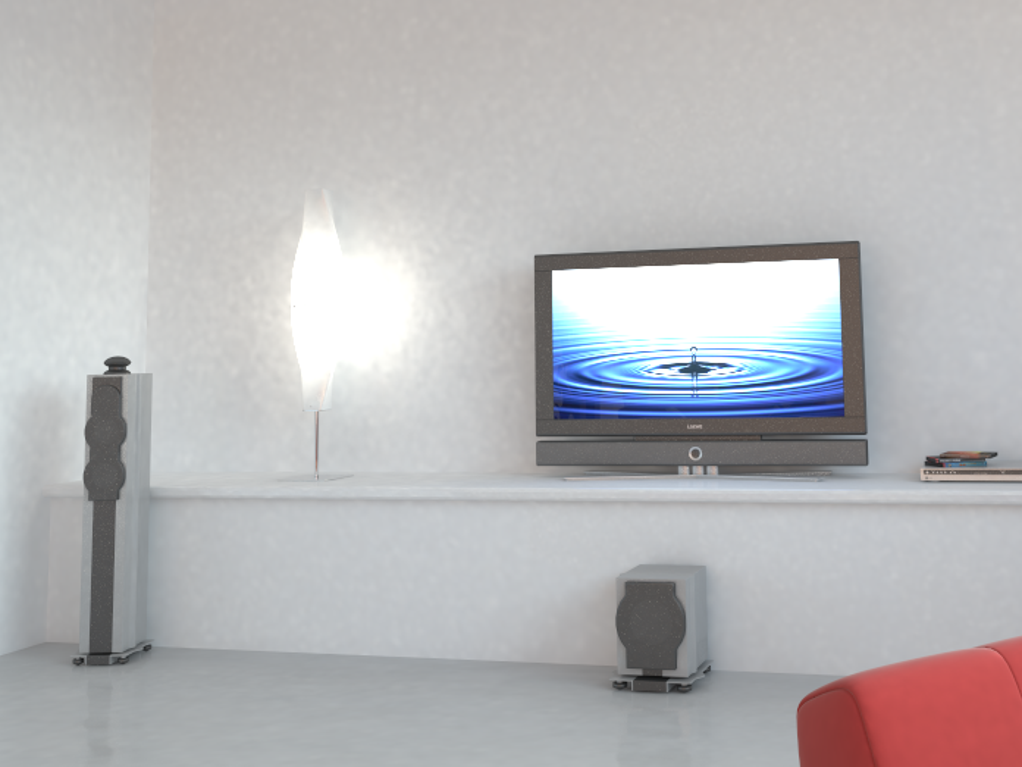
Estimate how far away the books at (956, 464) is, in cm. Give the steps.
Opposite edges: (924, 464), (987, 464)
True size ≈ 23.8 cm
Size in the image = 987 - 924 = 63 px
Focal length ≈ 1300 px
Distance from the camera = focal length · true size / size in the image = 1300 · 23.8 / 63 = 491.1 cm
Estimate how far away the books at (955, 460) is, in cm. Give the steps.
Opposite edges: (925, 460), (985, 461)
True size ≈ 22.9 cm
Size in the image = √((985 - 925)² + (461 - 460)²) = 60 px
Distance from the camera = focal length · true size / size in the image = 1300 · 22.9 / 60 = 496.2 cm
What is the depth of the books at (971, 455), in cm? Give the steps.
Opposite edges: (939, 454), (997, 455)
True size ≈ 21.9 cm
Size in the image = √((997 - 939)² + (455 - 454)²) = 58 px
Distance from the camera = focal length · true size / size in the image = 1300 · 21.9 / 58 = 490.9 cm
